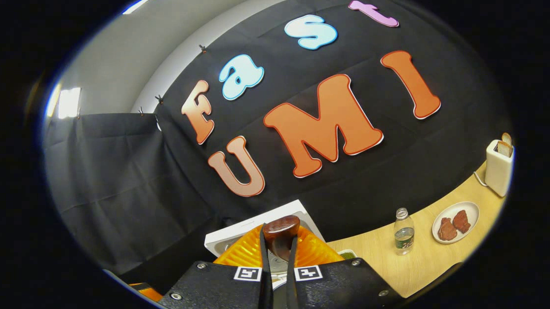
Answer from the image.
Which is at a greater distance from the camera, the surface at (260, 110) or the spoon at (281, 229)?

the surface at (260, 110)

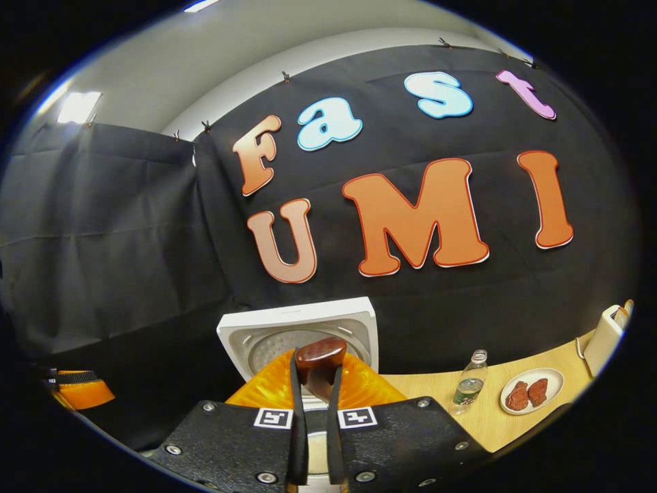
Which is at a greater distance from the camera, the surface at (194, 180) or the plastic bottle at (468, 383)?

the surface at (194, 180)

